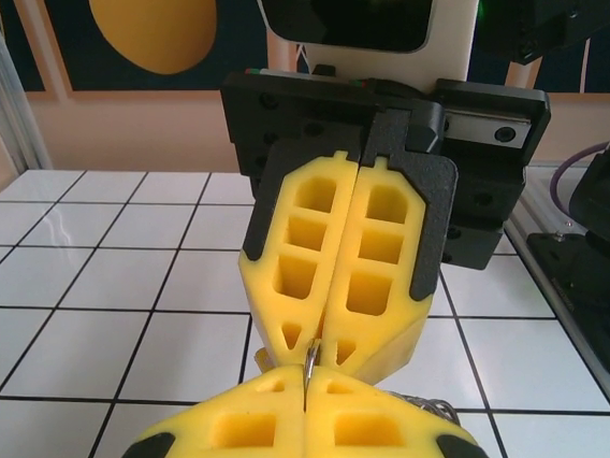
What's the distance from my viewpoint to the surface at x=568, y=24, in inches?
That's 7.2 in.

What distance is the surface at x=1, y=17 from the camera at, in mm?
It's about 597 mm away.

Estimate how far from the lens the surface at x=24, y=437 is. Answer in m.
Approximately 0.314 m.

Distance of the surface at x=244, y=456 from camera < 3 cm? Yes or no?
No.

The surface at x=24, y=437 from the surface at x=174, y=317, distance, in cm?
Close to 14.8 cm.

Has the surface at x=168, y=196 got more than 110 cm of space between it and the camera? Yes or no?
No.

